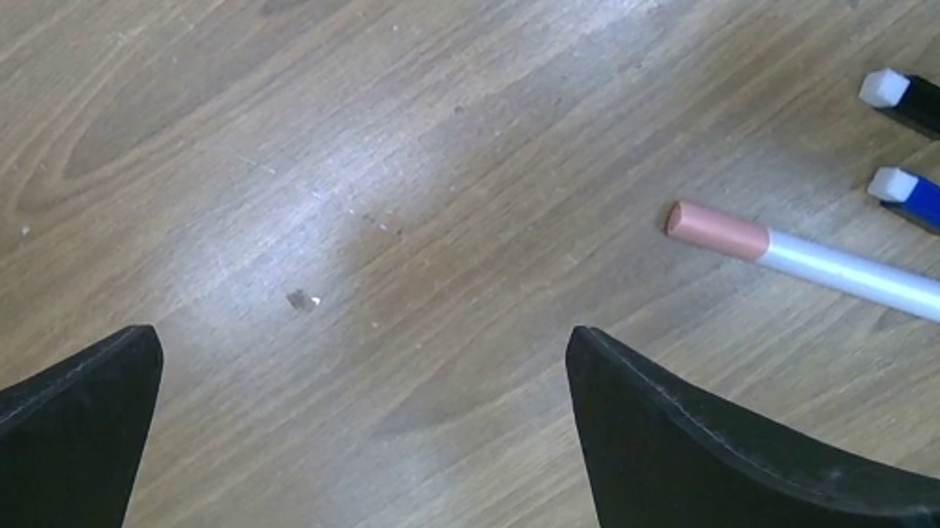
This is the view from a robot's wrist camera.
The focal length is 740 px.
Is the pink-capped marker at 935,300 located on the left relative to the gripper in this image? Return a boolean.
False
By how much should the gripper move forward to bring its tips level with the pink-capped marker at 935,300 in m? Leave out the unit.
0.060
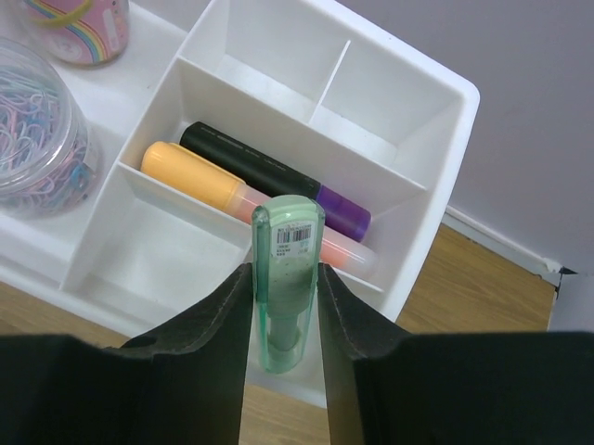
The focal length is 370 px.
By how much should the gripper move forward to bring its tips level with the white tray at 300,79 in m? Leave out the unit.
0.108
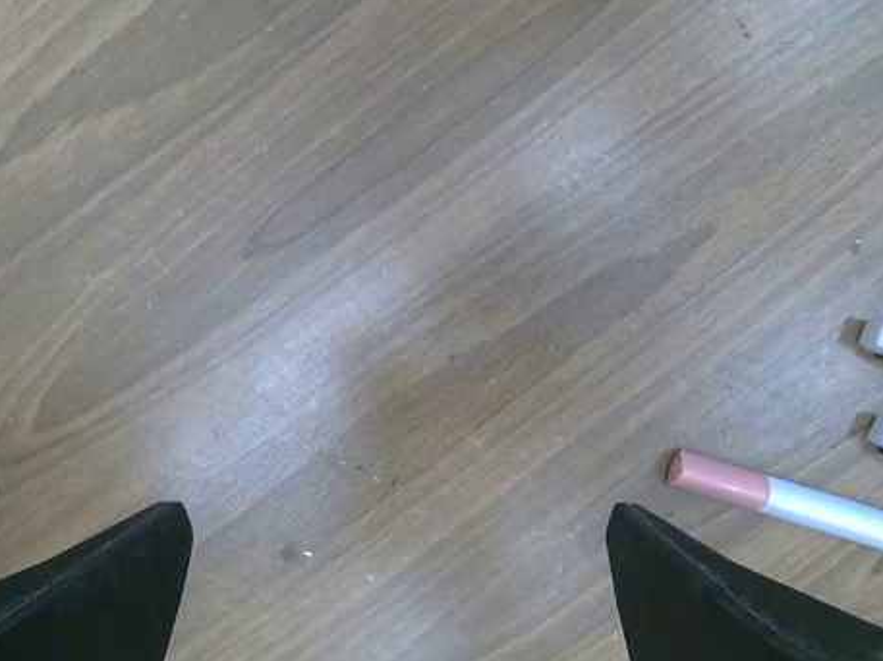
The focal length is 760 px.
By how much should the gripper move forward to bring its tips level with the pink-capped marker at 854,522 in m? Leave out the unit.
0.053
